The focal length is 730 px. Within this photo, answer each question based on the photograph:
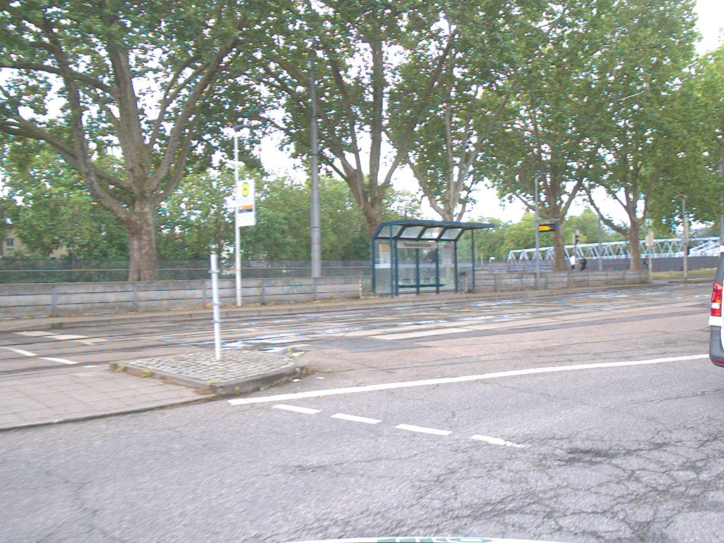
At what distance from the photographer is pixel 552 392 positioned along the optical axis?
776 cm

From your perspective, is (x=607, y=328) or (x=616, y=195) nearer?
(x=607, y=328)

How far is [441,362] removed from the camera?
9640 mm

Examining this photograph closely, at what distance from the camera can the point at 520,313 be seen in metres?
17.0

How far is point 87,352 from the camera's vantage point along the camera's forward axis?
35.4ft

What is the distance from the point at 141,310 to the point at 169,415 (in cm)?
1322

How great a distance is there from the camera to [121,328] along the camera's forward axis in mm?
15079

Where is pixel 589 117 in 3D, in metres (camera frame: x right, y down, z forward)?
(13.68, -8.80, 43.27)

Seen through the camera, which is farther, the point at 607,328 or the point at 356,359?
the point at 607,328

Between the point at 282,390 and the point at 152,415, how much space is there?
161 cm

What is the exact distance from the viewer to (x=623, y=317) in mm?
15381

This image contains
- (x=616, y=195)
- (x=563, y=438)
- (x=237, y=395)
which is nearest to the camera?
(x=563, y=438)

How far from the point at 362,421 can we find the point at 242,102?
22.4 m

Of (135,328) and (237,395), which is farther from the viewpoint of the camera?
(135,328)

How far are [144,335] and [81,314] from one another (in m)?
6.41

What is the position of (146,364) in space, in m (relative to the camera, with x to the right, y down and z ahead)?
(-2.45, 1.02, 8.46)

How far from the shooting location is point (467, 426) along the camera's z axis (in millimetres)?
6283

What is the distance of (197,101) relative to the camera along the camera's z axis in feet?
81.0

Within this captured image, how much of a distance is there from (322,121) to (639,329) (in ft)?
84.6

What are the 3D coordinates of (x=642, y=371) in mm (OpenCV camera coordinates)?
(3533, 1205, 9067)

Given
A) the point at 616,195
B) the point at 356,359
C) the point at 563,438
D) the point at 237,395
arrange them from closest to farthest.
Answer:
the point at 563,438 → the point at 237,395 → the point at 356,359 → the point at 616,195

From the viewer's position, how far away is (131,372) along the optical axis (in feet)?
27.6

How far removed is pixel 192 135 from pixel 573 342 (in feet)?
62.7
